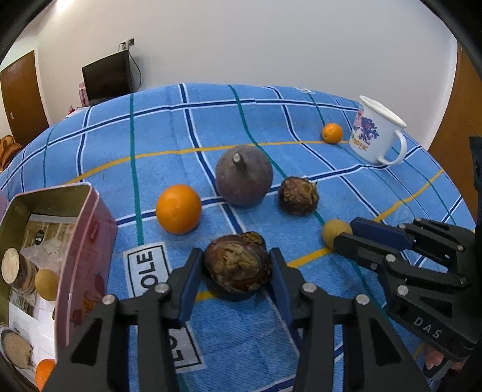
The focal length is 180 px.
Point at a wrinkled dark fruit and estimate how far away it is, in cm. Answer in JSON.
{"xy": [298, 196], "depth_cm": 15.1}
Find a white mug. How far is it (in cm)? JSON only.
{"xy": [377, 127], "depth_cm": 20.4}
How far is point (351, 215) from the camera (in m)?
0.164
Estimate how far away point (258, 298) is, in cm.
11.1
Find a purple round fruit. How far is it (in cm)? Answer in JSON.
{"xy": [243, 169], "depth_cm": 13.1}
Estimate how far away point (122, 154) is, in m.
0.180
